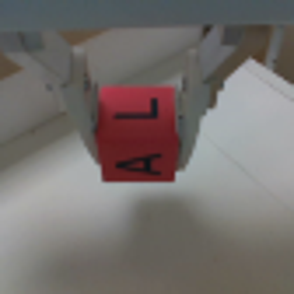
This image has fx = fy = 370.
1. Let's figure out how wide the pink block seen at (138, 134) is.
37 mm
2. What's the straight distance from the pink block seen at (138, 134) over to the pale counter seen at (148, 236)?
81 mm
